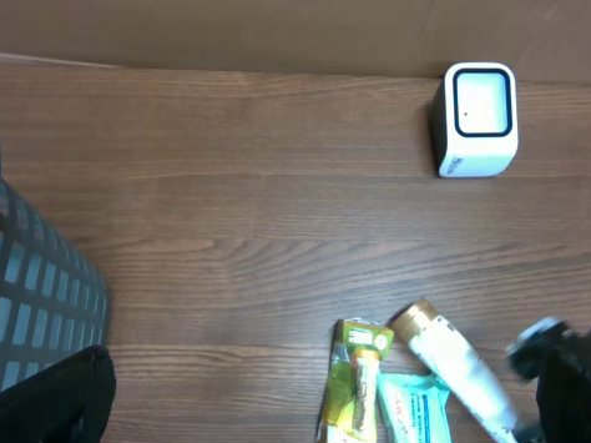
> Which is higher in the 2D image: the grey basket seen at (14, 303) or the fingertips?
The grey basket seen at (14, 303).
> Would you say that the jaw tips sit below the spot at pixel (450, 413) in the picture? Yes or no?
No.
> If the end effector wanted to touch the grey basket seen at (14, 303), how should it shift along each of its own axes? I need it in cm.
left: 19.6 / down: 8.6 / forward: 13.8
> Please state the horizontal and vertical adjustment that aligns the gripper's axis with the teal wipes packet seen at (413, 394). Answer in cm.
right: 9.5 / down: 26.7
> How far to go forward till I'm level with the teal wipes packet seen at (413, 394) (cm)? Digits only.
22.6
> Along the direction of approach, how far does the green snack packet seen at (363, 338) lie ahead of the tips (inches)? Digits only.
10.3
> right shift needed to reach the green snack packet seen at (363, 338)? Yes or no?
Yes.
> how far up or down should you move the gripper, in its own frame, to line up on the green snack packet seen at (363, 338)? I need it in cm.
down: 22.3
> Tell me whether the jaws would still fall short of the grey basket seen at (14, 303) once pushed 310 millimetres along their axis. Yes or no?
No.
